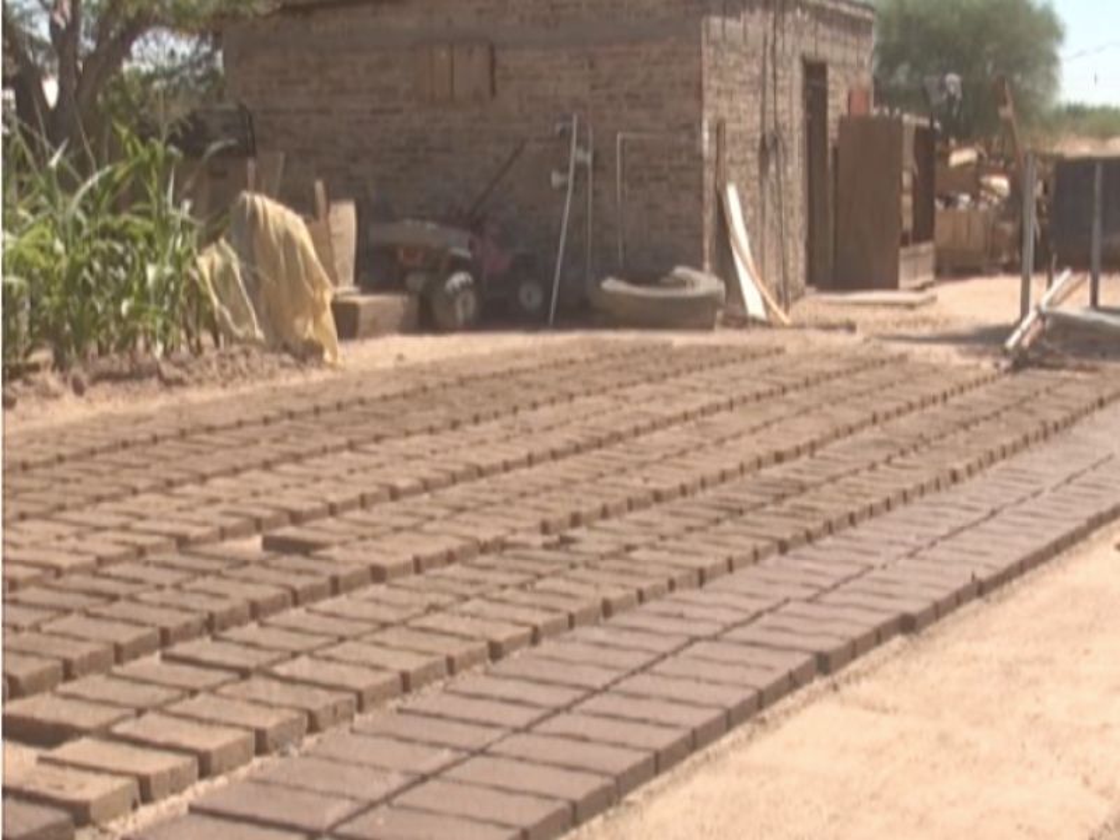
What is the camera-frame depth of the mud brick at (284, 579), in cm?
559.8
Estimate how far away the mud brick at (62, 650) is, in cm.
478.1
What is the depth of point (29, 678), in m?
4.61
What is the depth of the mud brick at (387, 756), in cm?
412.5
